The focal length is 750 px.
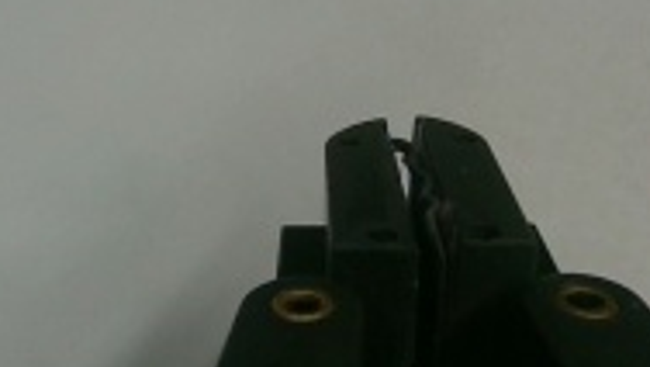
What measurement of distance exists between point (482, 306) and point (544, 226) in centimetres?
11.2

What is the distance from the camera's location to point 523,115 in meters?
0.198

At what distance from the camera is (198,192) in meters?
0.182

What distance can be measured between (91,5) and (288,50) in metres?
0.057

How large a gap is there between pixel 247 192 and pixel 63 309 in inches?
1.94

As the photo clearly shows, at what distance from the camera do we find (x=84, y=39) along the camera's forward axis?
0.663ft

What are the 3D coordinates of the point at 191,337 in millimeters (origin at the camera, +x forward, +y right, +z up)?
(165, -29, -33)

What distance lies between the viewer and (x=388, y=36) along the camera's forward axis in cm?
20.8

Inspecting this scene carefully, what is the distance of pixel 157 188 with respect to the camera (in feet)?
0.596

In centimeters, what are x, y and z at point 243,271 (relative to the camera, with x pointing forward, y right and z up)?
(17.3, -1.9, -2.0)

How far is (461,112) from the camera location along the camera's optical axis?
0.199 meters

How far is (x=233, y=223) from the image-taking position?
0.179 metres

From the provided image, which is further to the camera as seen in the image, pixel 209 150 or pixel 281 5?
pixel 281 5

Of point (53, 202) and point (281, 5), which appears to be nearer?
point (53, 202)

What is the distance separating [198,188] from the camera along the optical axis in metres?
0.182

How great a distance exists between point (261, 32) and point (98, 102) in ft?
0.156

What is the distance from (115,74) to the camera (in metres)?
0.197

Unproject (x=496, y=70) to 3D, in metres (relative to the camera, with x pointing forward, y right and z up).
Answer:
(0.205, 0.047, 0.031)

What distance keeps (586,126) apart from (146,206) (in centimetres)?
11.5

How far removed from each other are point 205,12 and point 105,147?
0.164 feet
